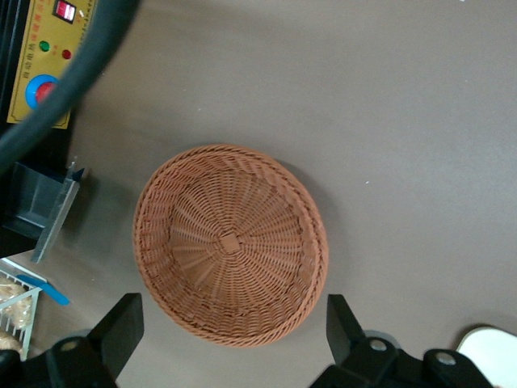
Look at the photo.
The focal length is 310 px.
<question>Report the distance the basket located at (230, 238) lies ahead of the fingertips along the gripper's heading. Give it in cm. Answer in a sentence.</question>
<answer>In the gripper's forward direction, the gap from the tips to the basket located at (230, 238) measures 30.2 cm.</answer>
<question>Which side of the fingers is the basket located at (230, 238) on, and how far over, in cm? Answer in a sentence.</question>
<answer>Compared with the fingertips, the basket located at (230, 238) sits off to the side by 3.1 cm left.</answer>
